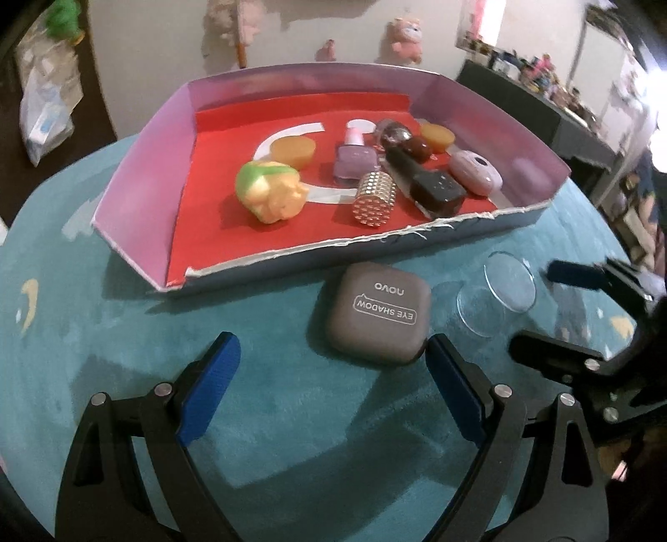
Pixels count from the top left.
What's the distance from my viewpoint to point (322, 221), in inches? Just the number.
6.5

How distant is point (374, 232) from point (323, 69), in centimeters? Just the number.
20.9

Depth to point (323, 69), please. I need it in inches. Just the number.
8.8

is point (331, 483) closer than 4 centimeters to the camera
No.

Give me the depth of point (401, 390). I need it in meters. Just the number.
0.110

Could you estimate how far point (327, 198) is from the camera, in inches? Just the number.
7.0

